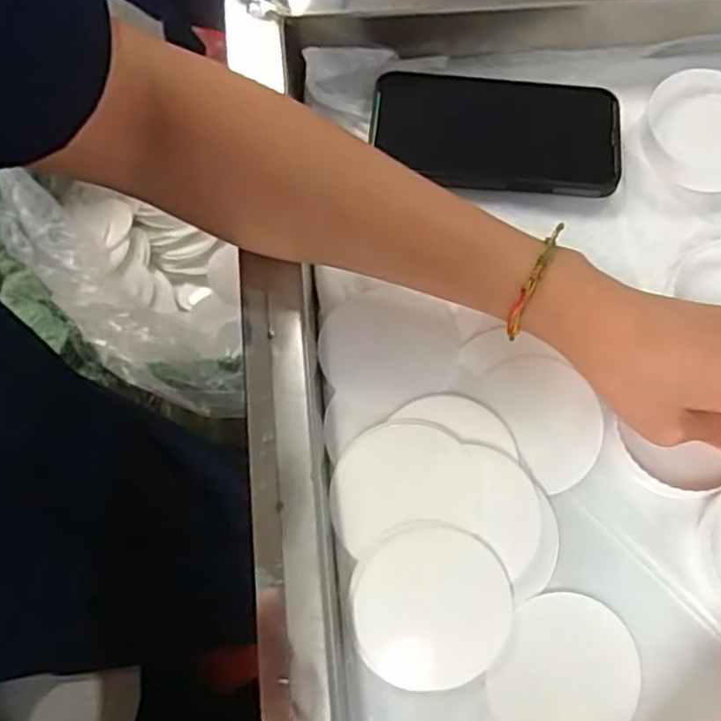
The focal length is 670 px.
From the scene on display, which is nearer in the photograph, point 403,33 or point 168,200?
point 168,200

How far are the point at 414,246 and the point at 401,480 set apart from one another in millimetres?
110

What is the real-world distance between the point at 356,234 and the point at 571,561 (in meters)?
0.188

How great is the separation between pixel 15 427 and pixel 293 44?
0.268 metres

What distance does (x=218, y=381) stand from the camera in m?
0.700

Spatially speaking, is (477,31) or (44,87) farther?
(477,31)

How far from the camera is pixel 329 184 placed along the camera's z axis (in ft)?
1.021

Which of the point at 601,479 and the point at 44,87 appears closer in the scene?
the point at 44,87

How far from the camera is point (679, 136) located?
1.305 feet

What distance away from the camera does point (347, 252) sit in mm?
326

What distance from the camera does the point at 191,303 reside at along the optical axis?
0.839 metres

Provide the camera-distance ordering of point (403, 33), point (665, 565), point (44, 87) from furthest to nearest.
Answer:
1. point (403, 33)
2. point (665, 565)
3. point (44, 87)

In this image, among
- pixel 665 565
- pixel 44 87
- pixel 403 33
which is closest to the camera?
pixel 44 87

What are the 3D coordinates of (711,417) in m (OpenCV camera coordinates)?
(0.177, 0.029, 0.313)

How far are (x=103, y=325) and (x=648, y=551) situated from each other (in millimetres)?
538

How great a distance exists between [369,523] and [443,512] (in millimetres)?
36

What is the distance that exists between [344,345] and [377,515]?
3.74 inches

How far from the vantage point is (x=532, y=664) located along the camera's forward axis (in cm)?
29.6

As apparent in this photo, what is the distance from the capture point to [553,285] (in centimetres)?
30.6

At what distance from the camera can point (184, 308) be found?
0.834 metres

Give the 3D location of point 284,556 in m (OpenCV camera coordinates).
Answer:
(-0.031, 0.085, 0.292)

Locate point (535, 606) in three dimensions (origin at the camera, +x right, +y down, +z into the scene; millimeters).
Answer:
(84, 119, 305)

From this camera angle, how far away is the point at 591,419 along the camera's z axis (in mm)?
335
